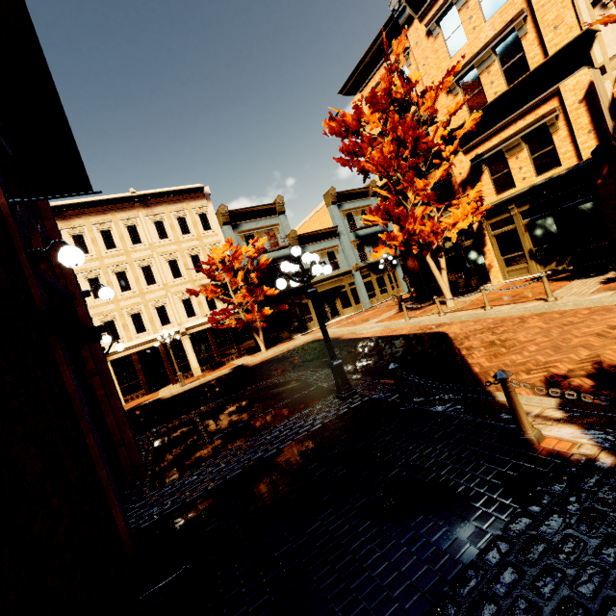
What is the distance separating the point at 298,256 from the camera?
7121 mm

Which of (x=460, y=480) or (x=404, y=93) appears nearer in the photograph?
(x=460, y=480)

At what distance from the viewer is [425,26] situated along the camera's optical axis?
1522cm

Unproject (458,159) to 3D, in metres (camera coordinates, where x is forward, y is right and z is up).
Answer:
(15.80, 7.73, 7.63)

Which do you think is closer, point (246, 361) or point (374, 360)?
point (374, 360)

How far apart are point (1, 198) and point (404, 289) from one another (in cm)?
2983

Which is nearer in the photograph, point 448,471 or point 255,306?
point 448,471

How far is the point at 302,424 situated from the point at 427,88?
14.7 m

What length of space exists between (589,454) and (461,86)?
58.0 feet

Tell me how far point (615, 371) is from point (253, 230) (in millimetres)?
23186

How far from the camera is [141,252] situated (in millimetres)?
21531

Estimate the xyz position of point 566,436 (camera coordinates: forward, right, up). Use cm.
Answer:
(347, 291, -145)

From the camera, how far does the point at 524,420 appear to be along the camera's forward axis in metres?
3.58

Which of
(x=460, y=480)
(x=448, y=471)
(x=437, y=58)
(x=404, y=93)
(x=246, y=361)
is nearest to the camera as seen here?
(x=460, y=480)

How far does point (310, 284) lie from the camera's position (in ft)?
23.2

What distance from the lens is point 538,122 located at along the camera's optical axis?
1266cm

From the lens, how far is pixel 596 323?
6.73m

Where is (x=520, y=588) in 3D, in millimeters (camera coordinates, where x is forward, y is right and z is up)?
(2162, 1490, -1970)

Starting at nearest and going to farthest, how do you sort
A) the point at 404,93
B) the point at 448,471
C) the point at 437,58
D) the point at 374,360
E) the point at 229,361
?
the point at 448,471 → the point at 374,360 → the point at 404,93 → the point at 437,58 → the point at 229,361

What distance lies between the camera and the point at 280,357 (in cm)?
1786

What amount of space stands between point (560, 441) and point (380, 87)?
14.7 metres

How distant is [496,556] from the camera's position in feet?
7.98

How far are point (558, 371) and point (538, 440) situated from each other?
245 cm
